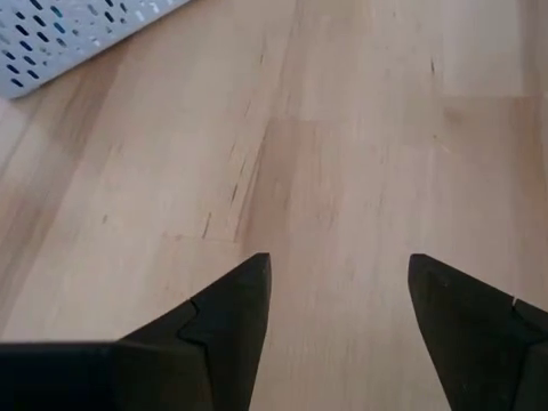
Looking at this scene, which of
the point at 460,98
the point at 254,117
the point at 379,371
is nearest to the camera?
the point at 379,371

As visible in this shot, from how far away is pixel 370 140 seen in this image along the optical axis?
0.19m

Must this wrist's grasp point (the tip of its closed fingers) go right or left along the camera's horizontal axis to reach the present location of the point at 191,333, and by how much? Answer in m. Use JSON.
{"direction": "left", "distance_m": 0.034}

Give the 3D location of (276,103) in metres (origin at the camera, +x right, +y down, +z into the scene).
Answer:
(0.002, -0.058, 0.212)

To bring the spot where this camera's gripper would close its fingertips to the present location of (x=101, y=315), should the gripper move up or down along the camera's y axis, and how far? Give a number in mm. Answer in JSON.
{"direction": "down", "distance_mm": 33}

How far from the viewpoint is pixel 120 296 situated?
187 millimetres

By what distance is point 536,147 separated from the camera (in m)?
0.17

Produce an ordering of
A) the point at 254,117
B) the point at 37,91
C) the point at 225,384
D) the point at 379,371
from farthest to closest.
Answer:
the point at 37,91 → the point at 254,117 → the point at 379,371 → the point at 225,384

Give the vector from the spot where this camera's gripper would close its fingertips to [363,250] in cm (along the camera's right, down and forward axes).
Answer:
(2.1, 0.1, 5.9)

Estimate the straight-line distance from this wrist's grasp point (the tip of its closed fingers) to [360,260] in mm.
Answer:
61

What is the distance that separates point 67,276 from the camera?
199 millimetres

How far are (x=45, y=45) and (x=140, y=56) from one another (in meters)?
0.05

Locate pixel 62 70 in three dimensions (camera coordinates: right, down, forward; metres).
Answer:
(-0.137, -0.088, 0.253)

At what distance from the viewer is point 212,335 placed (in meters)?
0.06

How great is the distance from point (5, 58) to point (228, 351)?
244mm

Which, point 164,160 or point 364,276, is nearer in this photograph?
point 364,276

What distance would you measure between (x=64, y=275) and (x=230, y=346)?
0.534 feet

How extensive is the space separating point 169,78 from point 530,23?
0.21m

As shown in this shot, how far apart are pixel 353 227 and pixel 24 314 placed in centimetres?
17.0

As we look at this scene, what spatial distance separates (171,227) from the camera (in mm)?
196

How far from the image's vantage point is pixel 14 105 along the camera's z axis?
261 mm

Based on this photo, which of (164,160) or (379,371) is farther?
(164,160)

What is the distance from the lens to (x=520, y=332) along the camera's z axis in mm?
57

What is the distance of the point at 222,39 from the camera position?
0.795ft

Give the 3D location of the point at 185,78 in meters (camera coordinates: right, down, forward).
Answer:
(-0.054, -0.079, 0.236)

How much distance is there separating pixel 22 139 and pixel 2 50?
52 mm

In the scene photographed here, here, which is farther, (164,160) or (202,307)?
(164,160)
